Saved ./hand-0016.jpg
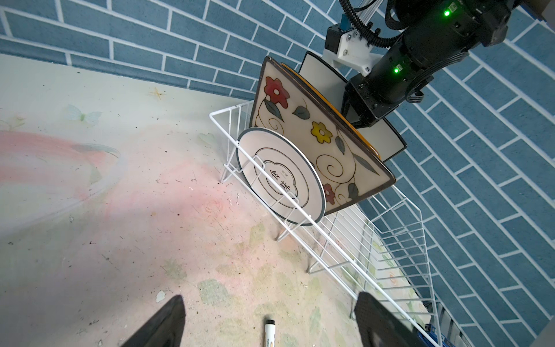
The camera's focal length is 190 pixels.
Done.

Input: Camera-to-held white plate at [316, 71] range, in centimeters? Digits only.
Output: 29.8
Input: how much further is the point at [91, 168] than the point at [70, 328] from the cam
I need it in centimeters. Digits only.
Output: 8.6
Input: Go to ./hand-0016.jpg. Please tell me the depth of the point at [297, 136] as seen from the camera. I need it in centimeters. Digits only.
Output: 30.0
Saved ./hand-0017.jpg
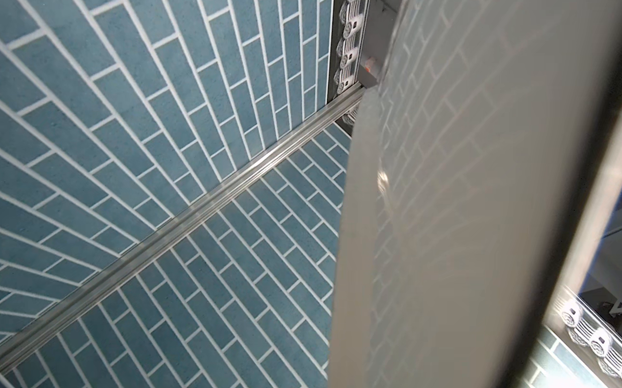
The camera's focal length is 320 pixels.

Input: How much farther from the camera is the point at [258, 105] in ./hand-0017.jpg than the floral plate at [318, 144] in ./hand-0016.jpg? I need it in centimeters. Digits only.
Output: 39.3
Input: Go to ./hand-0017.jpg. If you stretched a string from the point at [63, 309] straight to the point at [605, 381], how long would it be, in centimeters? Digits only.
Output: 109.9
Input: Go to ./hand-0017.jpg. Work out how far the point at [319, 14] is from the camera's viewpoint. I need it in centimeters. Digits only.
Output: 62.3
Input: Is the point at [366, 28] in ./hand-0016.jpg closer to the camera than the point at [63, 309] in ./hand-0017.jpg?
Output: yep
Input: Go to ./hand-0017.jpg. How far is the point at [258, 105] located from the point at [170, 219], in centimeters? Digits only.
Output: 29.4
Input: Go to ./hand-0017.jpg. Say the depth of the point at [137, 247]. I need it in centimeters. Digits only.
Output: 70.6
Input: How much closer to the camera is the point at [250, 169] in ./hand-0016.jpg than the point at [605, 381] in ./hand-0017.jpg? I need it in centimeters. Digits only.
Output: 22.0
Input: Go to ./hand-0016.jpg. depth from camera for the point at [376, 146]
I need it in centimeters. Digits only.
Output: 30.1
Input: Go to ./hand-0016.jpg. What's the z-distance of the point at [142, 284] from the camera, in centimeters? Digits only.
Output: 23.5
